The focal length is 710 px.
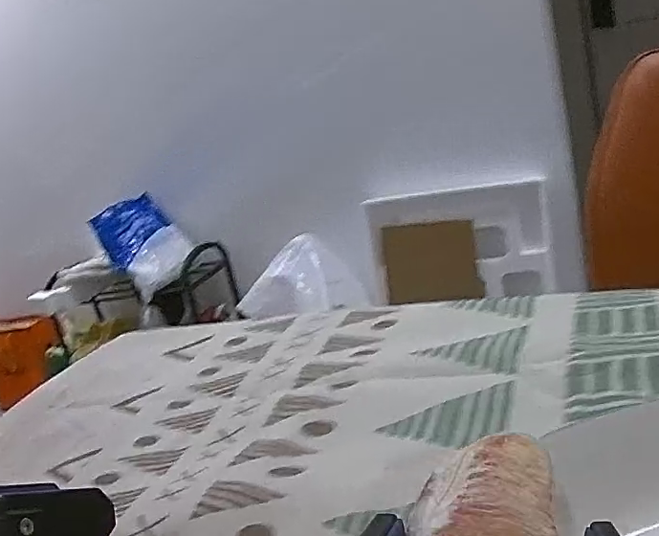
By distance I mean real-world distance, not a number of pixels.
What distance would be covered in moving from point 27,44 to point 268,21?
0.94 metres

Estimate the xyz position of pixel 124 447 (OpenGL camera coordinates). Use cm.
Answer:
(-13.7, -11.1, -44.3)

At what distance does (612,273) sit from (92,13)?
6.296 feet

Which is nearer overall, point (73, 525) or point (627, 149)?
point (73, 525)

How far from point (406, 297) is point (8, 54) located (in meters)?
1.62

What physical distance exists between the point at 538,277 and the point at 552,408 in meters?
1.41

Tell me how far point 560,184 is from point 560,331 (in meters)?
1.30

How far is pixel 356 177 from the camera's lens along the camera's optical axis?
1857 mm

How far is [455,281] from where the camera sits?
1766 mm

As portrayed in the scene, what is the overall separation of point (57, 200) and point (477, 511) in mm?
2432

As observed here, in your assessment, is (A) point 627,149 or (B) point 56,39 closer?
(A) point 627,149

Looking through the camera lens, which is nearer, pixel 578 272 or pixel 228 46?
pixel 578 272

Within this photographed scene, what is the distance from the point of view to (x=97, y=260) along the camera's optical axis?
2154 millimetres

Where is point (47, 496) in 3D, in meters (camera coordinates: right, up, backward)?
(-0.083, -0.060, -0.184)

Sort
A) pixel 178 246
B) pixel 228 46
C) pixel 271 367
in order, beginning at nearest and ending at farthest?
pixel 271 367
pixel 228 46
pixel 178 246

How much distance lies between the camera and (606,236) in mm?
614

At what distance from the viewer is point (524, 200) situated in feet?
5.47

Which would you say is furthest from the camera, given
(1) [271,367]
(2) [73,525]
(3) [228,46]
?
(3) [228,46]

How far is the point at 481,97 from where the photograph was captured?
164.9 cm

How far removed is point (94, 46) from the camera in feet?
6.79

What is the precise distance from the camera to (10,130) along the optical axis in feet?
7.62

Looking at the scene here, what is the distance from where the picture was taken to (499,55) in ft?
5.24

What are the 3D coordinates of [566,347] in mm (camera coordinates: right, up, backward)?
(140, -46, -404)
